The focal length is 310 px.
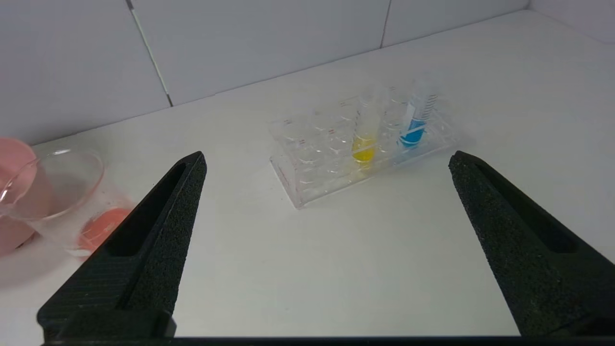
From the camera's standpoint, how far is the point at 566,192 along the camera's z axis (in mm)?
389

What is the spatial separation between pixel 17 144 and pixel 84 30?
0.502 feet

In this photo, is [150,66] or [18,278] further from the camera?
[150,66]

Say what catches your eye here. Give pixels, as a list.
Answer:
- container (72,202)

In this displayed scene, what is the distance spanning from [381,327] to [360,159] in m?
0.189

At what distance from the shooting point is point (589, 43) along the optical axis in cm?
60.1

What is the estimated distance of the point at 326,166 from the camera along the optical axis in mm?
409

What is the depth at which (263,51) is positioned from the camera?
49.6cm

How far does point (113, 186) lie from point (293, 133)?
0.238m

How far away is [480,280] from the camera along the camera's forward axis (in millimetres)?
323

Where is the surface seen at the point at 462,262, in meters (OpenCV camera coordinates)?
(0.172, 0.099, 0.335)

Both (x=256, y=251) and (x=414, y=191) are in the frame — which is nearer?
(x=256, y=251)

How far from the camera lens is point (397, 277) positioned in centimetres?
32.6

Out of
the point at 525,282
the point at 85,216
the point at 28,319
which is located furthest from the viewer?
the point at 28,319

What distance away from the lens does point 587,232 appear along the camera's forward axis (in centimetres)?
35.4

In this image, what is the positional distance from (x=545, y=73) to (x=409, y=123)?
356 millimetres

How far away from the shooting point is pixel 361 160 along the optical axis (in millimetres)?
391

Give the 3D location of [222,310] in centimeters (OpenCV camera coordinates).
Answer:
(-8.1, 13.9, 30.7)
